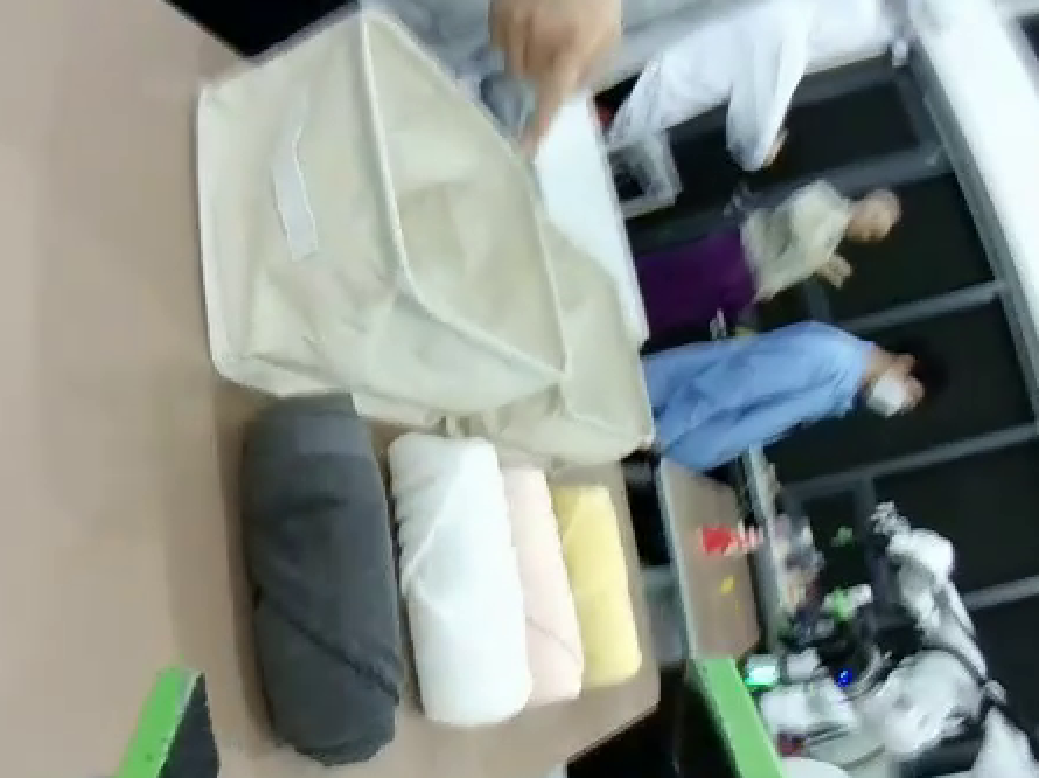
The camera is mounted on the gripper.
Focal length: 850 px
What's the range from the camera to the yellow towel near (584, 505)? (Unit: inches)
Approx. 34.6 inches.

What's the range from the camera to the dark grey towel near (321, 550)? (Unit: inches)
Approx. 17.7 inches.

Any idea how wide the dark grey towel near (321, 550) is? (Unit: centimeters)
Approx. 7.8 centimeters.

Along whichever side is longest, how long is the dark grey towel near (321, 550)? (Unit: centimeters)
Approx. 20.2 centimeters.

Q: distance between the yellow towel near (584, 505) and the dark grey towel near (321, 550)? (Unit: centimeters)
Approx. 48.3 centimeters.

